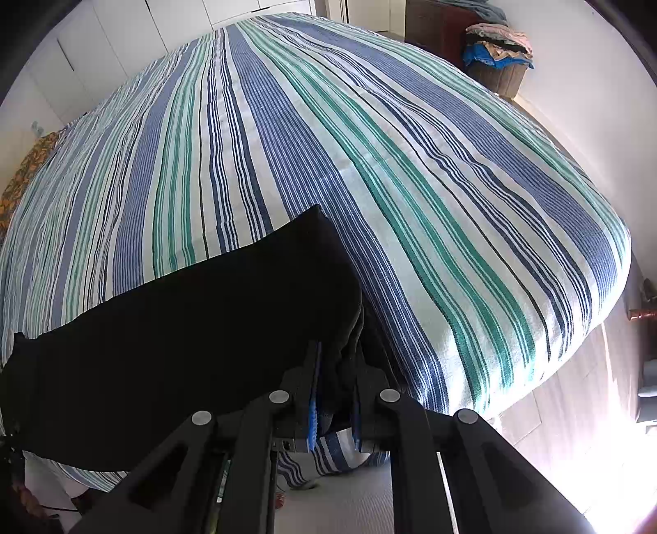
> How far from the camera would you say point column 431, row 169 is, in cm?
18.5 centimetres
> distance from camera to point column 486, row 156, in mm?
186 millimetres
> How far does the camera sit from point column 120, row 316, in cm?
15.9 centimetres
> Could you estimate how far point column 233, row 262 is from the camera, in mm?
159 millimetres
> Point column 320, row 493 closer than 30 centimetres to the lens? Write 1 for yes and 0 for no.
1
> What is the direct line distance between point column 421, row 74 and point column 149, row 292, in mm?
429 millimetres
